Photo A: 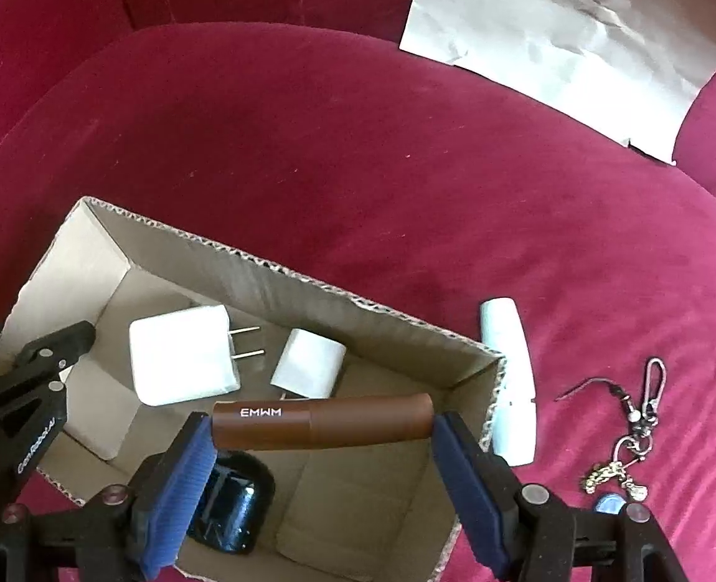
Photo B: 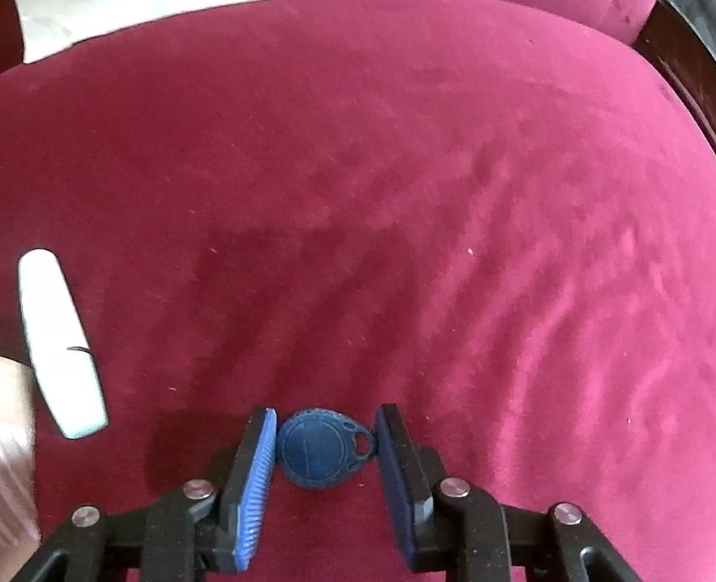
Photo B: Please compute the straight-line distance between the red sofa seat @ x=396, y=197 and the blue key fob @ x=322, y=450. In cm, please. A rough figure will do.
Approx. 12 cm

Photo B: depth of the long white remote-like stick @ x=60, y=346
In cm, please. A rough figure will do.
Approx. 12 cm

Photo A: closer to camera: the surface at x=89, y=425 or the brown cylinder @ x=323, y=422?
The brown cylinder @ x=323, y=422

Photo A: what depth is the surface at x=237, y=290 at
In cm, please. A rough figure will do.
Approx. 18 cm

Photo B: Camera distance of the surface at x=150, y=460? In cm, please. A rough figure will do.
Approx. 13 cm

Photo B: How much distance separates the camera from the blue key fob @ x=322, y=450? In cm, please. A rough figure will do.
Approx. 11 cm

